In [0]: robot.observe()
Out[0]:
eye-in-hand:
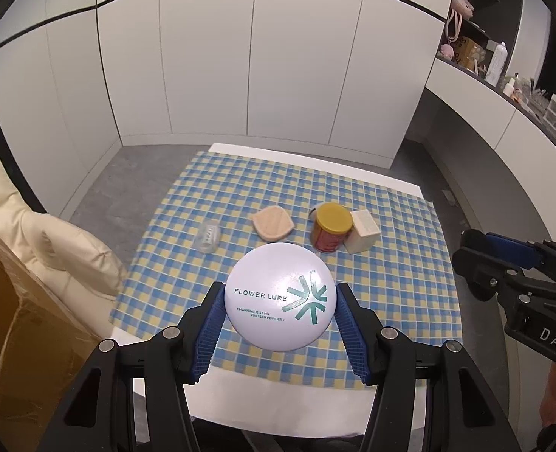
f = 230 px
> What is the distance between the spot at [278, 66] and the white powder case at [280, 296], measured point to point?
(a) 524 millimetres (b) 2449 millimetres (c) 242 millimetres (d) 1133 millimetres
(d)
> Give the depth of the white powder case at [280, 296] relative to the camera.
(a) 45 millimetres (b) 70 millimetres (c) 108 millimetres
(c)
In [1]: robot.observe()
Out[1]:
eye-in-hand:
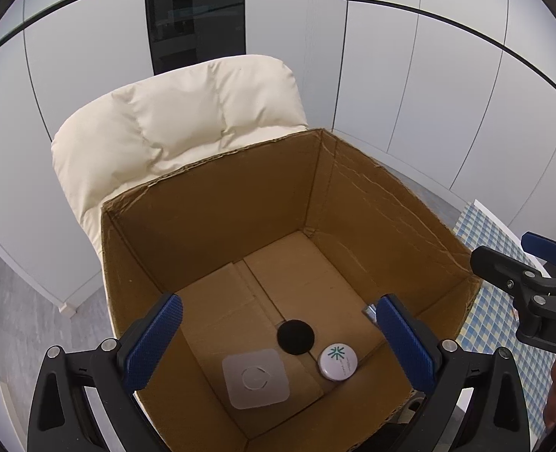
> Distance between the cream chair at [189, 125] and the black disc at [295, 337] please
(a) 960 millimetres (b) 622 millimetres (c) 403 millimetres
(c)
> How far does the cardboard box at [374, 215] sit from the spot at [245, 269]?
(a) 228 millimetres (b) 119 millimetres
(a)
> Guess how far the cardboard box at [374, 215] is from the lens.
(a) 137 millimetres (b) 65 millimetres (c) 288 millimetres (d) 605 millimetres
(c)
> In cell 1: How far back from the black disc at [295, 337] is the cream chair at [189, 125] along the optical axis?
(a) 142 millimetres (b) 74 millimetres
(b)
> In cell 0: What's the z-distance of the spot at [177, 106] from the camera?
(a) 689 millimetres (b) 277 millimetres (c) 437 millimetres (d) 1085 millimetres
(d)
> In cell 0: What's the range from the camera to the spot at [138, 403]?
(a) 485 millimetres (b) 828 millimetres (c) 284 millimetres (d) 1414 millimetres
(a)
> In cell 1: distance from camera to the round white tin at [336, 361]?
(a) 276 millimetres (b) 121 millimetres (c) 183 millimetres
(a)
